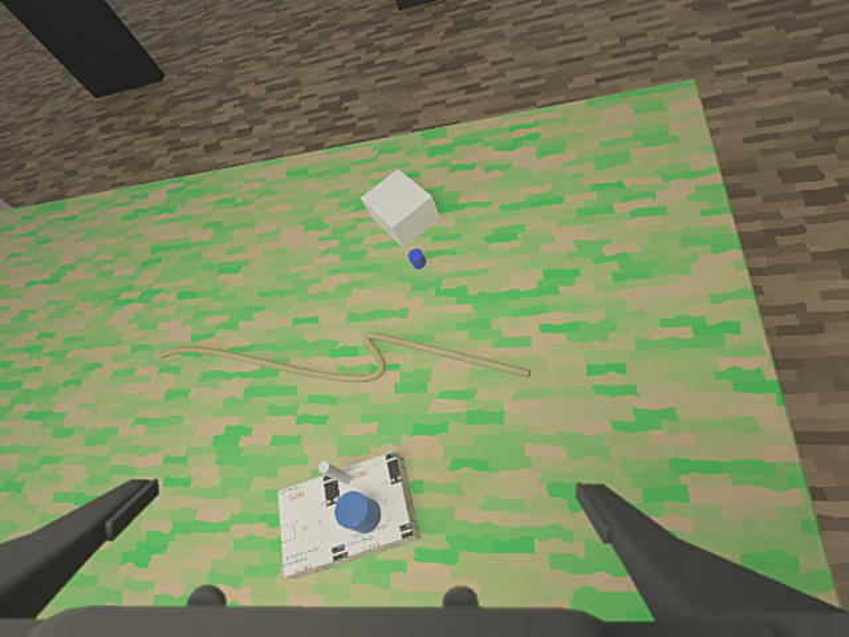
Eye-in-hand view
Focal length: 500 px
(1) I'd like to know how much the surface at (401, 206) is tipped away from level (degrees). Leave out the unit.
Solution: 0
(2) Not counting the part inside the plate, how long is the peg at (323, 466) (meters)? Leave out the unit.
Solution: 0.038
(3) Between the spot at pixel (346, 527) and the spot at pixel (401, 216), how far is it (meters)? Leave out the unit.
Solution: 0.281
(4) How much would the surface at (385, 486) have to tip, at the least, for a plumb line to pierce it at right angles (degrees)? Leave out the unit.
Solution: 0
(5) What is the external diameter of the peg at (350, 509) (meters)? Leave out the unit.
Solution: 0.024
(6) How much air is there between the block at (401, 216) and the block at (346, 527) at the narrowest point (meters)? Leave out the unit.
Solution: 0.211
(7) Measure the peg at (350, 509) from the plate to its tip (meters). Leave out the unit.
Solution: 0.026
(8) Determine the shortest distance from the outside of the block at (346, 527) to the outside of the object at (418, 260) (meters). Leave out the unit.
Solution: 0.181
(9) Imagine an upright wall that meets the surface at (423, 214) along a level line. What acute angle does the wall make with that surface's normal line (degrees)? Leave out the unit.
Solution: 89
